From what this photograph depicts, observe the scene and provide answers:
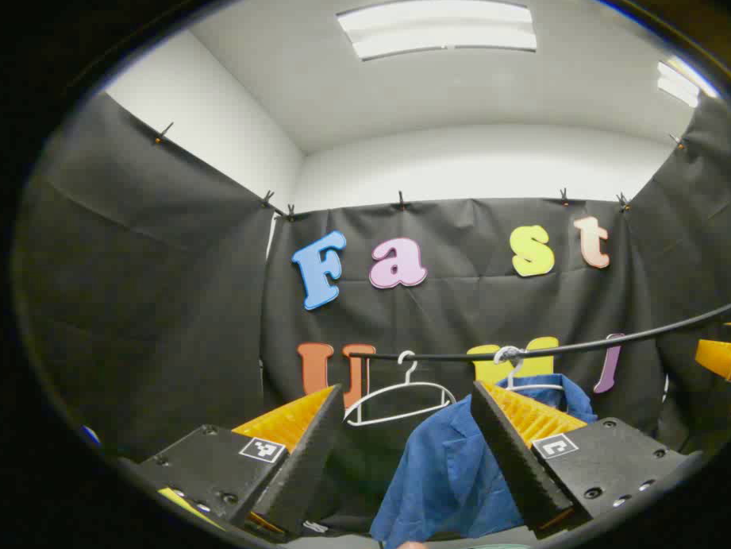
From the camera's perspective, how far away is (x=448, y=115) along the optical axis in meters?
1.852

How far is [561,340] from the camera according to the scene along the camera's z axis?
25.31 inches

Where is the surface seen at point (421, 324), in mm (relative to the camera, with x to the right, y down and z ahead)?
(184, 189, 809)

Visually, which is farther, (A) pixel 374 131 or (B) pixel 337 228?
(A) pixel 374 131

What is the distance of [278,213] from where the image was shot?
1.184m

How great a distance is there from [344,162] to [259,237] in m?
1.560

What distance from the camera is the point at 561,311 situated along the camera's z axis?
26.96 inches

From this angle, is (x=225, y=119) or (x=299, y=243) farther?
(x=225, y=119)

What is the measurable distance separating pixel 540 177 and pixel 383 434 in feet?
6.607

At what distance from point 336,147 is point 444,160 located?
3.936 feet

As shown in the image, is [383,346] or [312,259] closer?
[383,346]

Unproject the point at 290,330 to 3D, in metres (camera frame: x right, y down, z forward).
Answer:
(-0.291, 0.241, 0.921)

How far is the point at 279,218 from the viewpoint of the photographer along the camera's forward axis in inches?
46.05

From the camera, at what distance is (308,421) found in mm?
107

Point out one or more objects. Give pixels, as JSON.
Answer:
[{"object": "empty hanger", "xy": [400, 398]}, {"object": "shirt", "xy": [448, 469]}]

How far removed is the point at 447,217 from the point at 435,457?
0.931 meters

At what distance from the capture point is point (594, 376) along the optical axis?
1.778 feet

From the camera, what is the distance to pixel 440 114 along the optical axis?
1.857 metres
